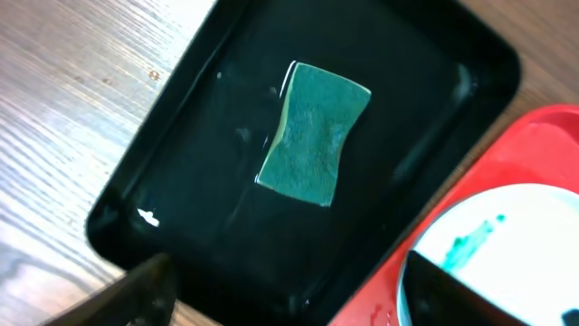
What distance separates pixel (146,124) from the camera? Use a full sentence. From where the picture was taken, pixel (146,124) is about 0.189 m away.
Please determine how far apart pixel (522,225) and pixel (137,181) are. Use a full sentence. Between pixel (522,225) and pixel (137,181), the distance is 0.317 m.
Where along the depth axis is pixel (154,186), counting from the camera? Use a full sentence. The camera is separated from pixel (154,186) by 0.231 m.
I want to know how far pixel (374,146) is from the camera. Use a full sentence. Pixel (374,146) lies at roughly 0.231 m from the camera.
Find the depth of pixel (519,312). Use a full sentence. The camera sees pixel (519,312) at a depth of 0.264 m.
